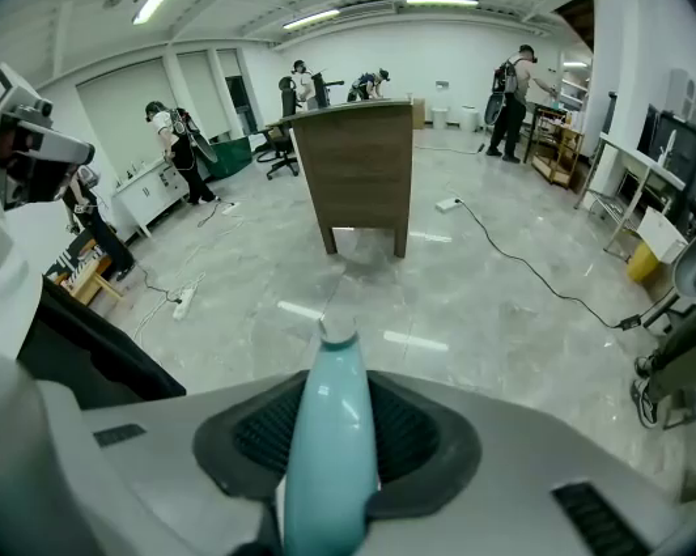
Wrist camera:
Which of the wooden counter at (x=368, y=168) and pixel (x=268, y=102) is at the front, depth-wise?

The wooden counter at (x=368, y=168)

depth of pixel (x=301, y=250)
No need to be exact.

About 125 cm

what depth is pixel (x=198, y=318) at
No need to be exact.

About 98 cm

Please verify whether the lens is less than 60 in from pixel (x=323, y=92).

Yes

